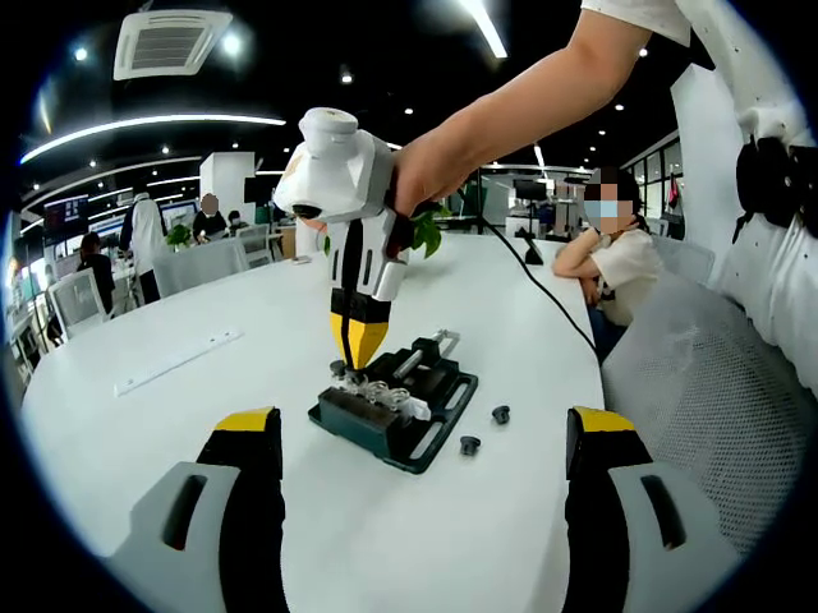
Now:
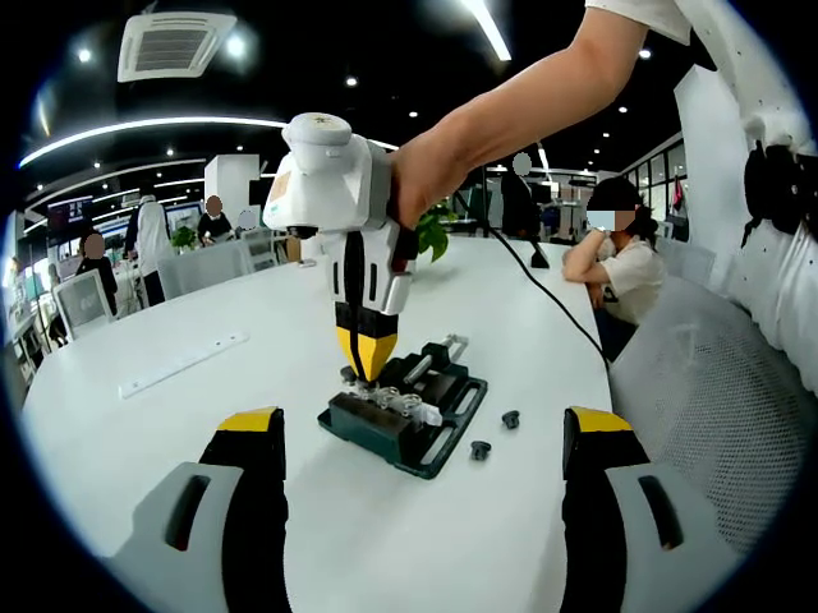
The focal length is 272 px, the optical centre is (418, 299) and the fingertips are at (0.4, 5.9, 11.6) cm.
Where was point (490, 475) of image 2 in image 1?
[480, 470]
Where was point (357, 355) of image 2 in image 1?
[346, 342]
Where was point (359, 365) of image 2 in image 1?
[348, 352]
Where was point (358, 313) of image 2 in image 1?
[352, 299]
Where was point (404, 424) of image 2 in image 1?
[392, 418]
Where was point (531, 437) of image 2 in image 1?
[521, 433]
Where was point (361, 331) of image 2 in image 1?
[352, 316]
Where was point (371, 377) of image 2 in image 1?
[358, 364]
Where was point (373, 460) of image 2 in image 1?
[363, 455]
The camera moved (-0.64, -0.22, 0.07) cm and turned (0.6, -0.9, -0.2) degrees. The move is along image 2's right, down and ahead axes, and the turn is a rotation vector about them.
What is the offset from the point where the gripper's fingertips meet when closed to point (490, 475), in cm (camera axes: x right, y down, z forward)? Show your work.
Match in image 1: (480, 470)
Lens distortion: too large to triangulate
Depth by eye ≈ 18.9 cm
Right of the camera ≈ 6.0 cm
Down from the camera ≈ 14.9 cm
From the fingertips = (right, down, depth) - fingertips = (6.0, 14.9, 18.9) - (0.4, 5.9, 11.6) = (5.6, 9.0, 7.3) cm
Would closing now pinch that exact spot? no
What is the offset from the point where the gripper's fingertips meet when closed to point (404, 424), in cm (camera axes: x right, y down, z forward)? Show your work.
Match in image 1: (392, 418)
Lens distortion: small
With the camera's turn undone = (392, 418) rotated by (-0.6, 0.9, 0.2) degrees = (396, 421)
Parallax in x = 396 - 404 = -8 px, too small to triangulate
Depth by eye ≈ 20.1 cm
Right of the camera ≈ -1.1 cm
Down from the camera ≈ 10.0 cm
From the fingertips = (right, down, depth) - fingertips = (-1.1, 10.0, 20.1) - (0.4, 5.9, 11.6) = (-1.5, 4.1, 8.5) cm
Would closing now pinch that exact spot? no
